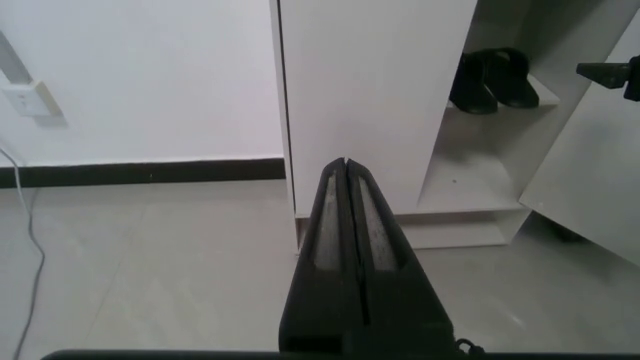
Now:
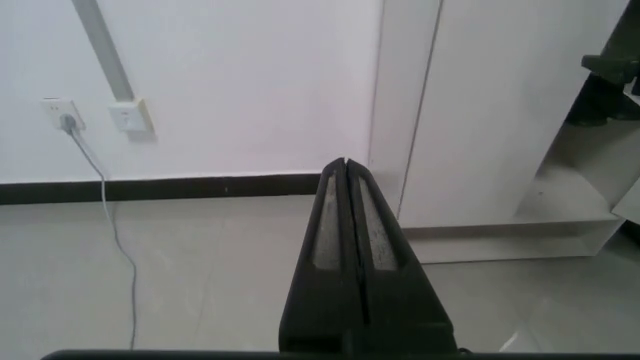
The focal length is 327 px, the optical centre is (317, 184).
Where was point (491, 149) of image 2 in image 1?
[376, 136]
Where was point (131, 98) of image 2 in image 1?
[28, 80]
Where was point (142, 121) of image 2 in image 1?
[43, 105]
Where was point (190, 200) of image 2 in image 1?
[112, 186]
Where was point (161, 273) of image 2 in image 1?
[70, 260]
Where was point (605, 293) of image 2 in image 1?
[519, 282]
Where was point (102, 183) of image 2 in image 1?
[15, 169]
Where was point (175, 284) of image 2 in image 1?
[82, 271]
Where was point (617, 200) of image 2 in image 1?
[523, 188]
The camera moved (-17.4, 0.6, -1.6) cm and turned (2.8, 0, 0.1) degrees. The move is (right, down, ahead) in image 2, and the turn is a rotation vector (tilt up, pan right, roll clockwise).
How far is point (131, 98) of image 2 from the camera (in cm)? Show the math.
Match in image 1: (28, 80)
Lens distortion: small
Corrected for the turn = (28, 80) rotated by (-2.8, 0, -0.1) degrees = (32, 98)
Disparity in x = 32 - 131 = -99 px
Pixels from centre = 32 - 317 = -285 px
Depth = (focal length * move right - pixels from centre * move ahead) / disparity = (327 * (-17.4) - (-285) * (-1.6)) / (-99) = (-5689.8 - 456) / (-99) = -6145.8 / (-99) = 62.1 cm
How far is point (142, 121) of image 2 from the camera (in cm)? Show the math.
Match in image 1: (43, 105)
Lens distortion: small
Corrected for the turn = (43, 105) rotated by (-2.8, 0, -0.1) degrees = (46, 122)
Disparity in x = 46 - 142 = -96 px
Pixels from centre = 46 - 317 = -271 px
Depth = (focal length * move right - pixels from centre * move ahead) / disparity = (327 * (-17.4) - (-271) * (-1.6)) / (-96) = (-5689.8 - 433.6) / (-96) = -6123.4 / (-96) = 63.8 cm
